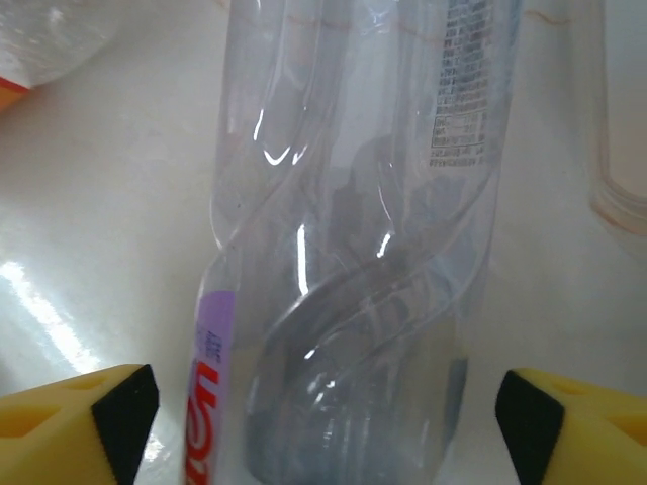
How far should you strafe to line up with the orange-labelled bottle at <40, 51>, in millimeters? Should be 75 mm to the left.
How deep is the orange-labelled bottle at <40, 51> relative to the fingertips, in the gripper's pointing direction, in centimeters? The orange-labelled bottle at <40, 51>: 4.5 cm.
